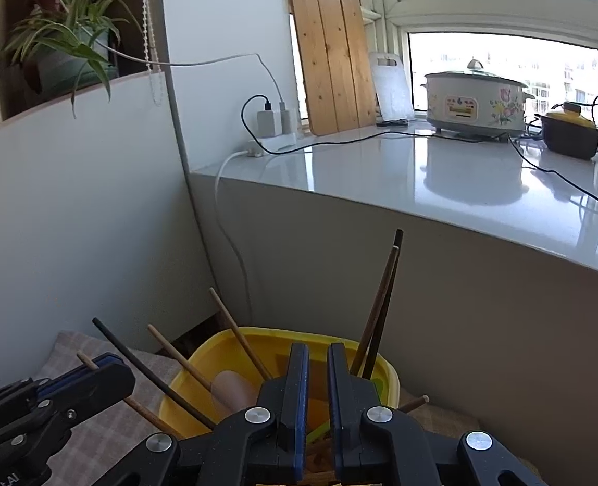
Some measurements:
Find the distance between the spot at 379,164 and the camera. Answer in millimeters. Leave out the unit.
431
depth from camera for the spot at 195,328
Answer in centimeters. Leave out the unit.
66.2
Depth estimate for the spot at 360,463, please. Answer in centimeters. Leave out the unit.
6.1
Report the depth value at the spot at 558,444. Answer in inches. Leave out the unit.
7.9
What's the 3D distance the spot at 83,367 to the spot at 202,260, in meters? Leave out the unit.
0.515
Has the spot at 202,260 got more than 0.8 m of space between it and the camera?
No
